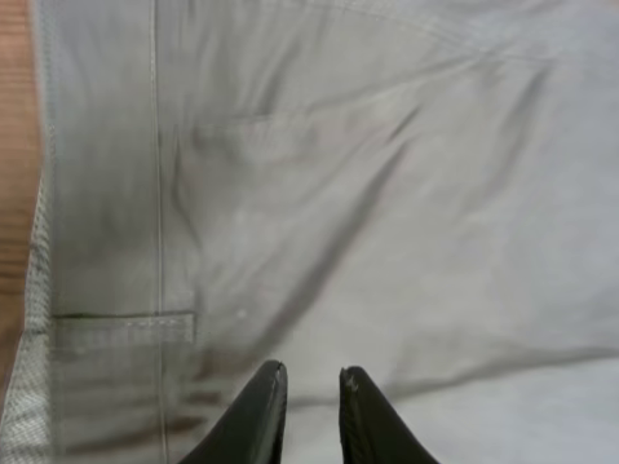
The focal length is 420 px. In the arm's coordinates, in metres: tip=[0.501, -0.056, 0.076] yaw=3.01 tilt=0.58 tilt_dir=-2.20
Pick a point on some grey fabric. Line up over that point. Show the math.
Grey fabric: pixel (396, 186)
Spot straight below the gripper: (251, 323)
Error right in the image ≈ 0.067 m
Error up in the image ≈ 0.061 m
Image right, in the arm's axes = (cos(yaw), sin(yaw)) = (cos(3.01), sin(3.01)) = (-0.991, 0.131)
Image up, in the arm's axes = (-sin(yaw), cos(yaw)) = (-0.131, -0.991)
Move = error right · image right + error up · image up = 0.067 · (-0.991, 0.131) + 0.061 · (-0.131, -0.991) = (-0.074, -0.052) m
Target = tip + move = (0.501, -0.056) + (-0.074, -0.052) = (0.427, -0.108) m
Distance to move = √((-0.074)² + (-0.052)²) = 0.090 m
Lined up already (within 0.02 m)? 0.090 ≥ 0.02, so no
